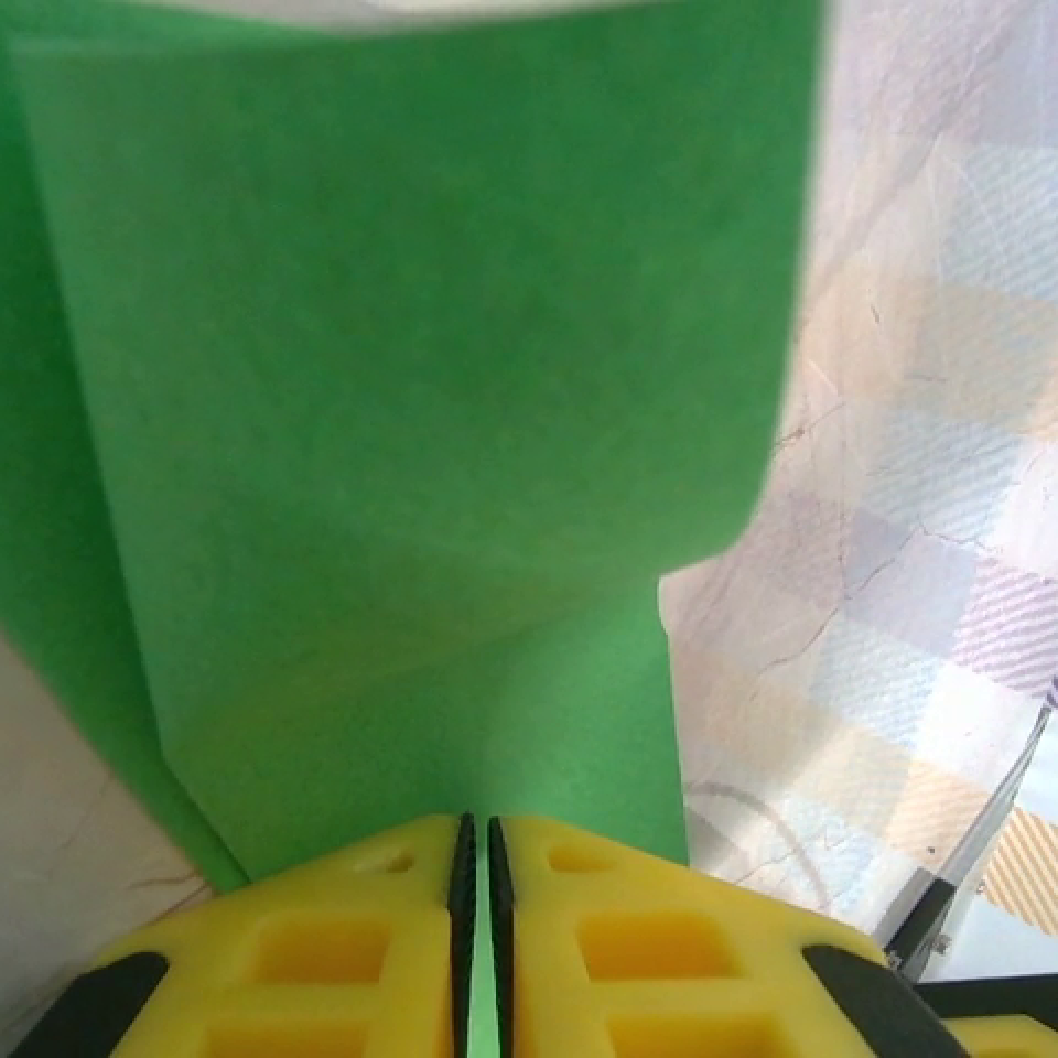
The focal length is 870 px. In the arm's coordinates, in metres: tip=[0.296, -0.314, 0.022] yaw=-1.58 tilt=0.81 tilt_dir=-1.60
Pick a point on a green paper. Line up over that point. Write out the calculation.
Green paper: pixel (428, 303)
Where the gripper would land: (451, 838)
Gap right in the picture ≈ 0.001 m
Gap up in the picture ≈ 0.058 m
Picture right, in the arm's axes = (cos(yaw), sin(yaw)) = (cos(-1.58), sin(-1.58)) = (-0.009, -1.000)
Picture up, in the arm's axes = (-sin(yaw), cos(yaw)) = (1.000, -0.009)
Move = gap right × picture right + gap up × picture up = 0.001 × (-0.009, -1.000) + 0.058 × (1.000, -0.009) = (0.058, -0.002) m
Goal = tip + move = (0.296, -0.314) + (0.058, -0.002) = (0.354, -0.316) m
Distance to move = √(0.058² + (-0.002)²) = 0.058 m
Lined up before the move (within 0.02 m)? 0.058 ≥ 0.02, so no
